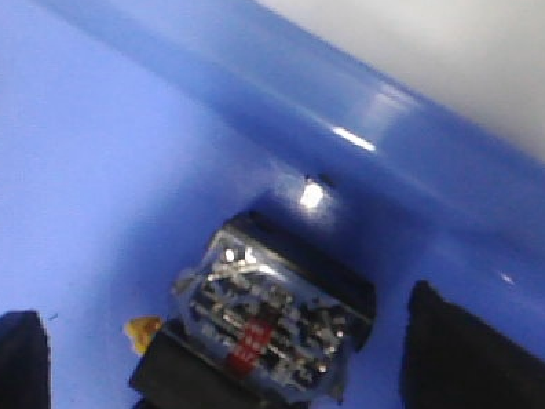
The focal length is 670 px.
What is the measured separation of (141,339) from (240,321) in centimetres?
4.3

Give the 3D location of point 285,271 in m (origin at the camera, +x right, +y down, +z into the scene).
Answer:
(0.002, 0.013, 0.128)

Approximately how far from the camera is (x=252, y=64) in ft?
0.418

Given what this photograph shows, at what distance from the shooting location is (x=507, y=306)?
149mm

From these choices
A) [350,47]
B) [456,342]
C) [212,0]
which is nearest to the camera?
[456,342]

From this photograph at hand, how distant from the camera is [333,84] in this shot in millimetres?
124

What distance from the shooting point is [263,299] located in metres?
0.129

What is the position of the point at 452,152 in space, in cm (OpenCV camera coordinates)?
(3.1, -0.9, 12.1)

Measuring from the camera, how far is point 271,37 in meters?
0.124

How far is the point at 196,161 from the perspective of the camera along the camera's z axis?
158 millimetres

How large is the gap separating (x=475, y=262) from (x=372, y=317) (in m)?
0.032

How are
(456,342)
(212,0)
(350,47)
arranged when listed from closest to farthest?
(456,342) < (212,0) < (350,47)

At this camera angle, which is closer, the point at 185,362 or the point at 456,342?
the point at 456,342

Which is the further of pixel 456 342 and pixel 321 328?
pixel 321 328

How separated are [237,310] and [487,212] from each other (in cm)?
4.9

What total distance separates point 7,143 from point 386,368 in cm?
10.7

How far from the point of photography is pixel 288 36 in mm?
123

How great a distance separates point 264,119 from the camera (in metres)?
0.145

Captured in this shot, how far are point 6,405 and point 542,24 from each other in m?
0.126

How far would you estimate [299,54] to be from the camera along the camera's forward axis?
12.4 centimetres

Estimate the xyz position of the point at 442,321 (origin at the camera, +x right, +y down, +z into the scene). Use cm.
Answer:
(2.6, 1.8, 10.7)

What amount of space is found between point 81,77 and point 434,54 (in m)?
0.082

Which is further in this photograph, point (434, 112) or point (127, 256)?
point (127, 256)
